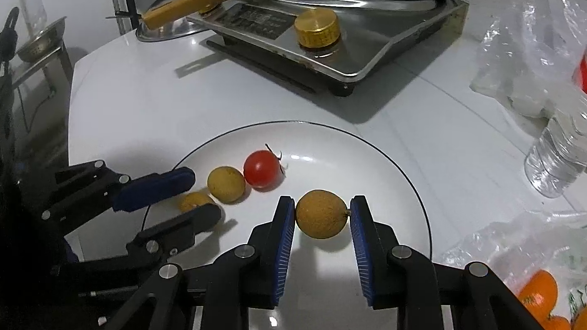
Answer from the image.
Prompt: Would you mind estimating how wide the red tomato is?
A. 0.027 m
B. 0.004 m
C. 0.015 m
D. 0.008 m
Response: A.

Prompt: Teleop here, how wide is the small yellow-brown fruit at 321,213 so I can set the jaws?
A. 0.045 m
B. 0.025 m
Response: B.

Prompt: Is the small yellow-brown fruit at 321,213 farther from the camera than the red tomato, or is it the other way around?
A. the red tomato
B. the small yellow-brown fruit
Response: A.

